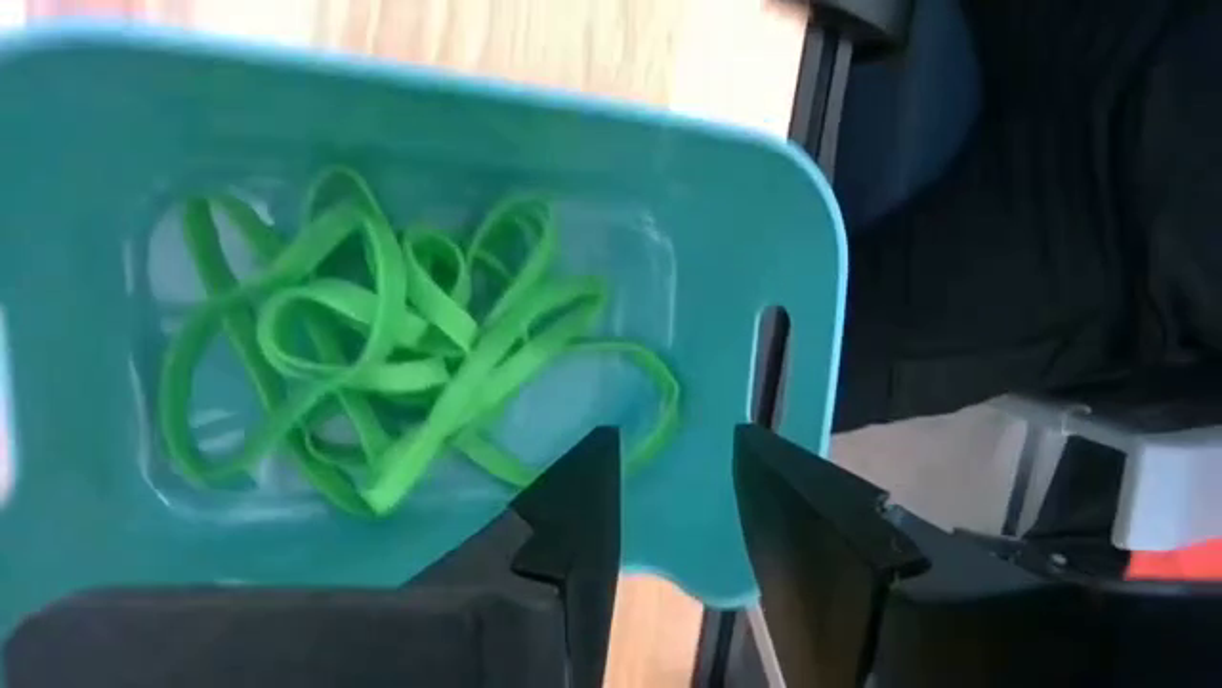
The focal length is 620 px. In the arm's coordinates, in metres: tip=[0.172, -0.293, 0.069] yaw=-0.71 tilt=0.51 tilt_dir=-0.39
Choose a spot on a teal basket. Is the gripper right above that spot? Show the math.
Teal basket: pixel (411, 144)
Spot straight below the gripper: (533, 377)
Gap right in the image ~ -0.032 m
Gap up in the image ~ 0.057 m
Image right, in the arm's axes = (cos(yaw), sin(yaw)) = (cos(-0.71), sin(-0.71)) = (0.758, -0.652)
Image up, in the arm's axes = (-sin(yaw), cos(yaw)) = (0.652, 0.758)
Move = gap right * image right + gap up * image up = -0.032 * (0.758, -0.652) + 0.057 * (0.652, 0.758) = (0.013, 0.064) m
Goal = tip + move = (0.172, -0.293) + (0.013, 0.064) = (0.185, -0.229) m
Distance to move = sqrt(0.013**2 + 0.064**2) = 0.065 m
Lined up (within 0.02 m)? 0.065 >= 0.02, so no
